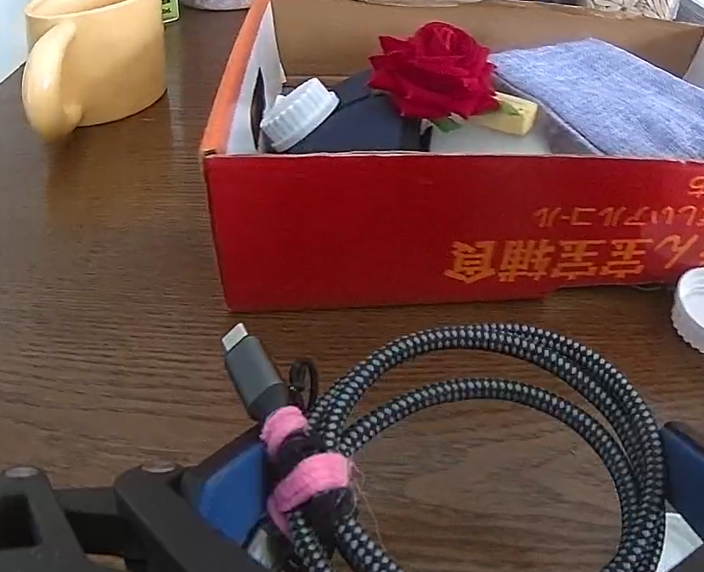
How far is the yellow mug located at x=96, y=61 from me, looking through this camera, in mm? 352 mm.
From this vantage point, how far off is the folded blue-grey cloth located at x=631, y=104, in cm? 28.5 cm.
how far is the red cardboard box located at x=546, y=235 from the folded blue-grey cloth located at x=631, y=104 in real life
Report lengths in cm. 11.3 cm.
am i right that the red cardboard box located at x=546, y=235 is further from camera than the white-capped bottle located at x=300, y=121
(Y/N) N.
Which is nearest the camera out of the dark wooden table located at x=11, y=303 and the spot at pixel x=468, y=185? The spot at pixel x=468, y=185.
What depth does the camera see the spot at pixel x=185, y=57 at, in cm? 47.6 cm.
